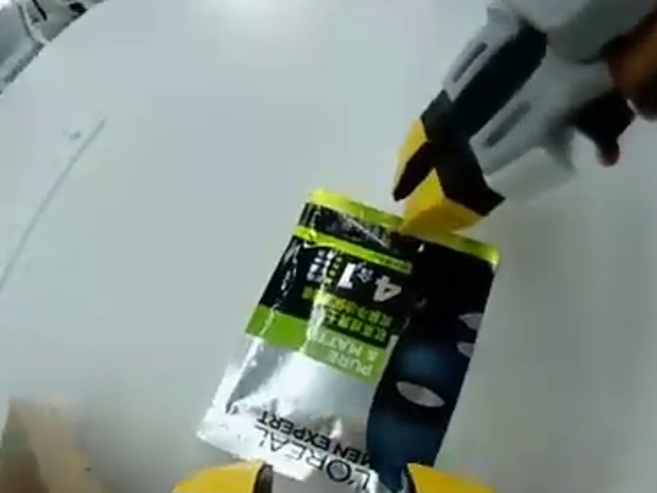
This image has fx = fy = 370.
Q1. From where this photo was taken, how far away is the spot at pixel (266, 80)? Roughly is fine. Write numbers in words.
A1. three hundred fifteen millimetres

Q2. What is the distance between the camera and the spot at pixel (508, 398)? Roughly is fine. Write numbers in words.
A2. one hundred sixty-five millimetres

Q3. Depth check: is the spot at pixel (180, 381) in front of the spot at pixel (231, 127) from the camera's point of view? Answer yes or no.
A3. yes

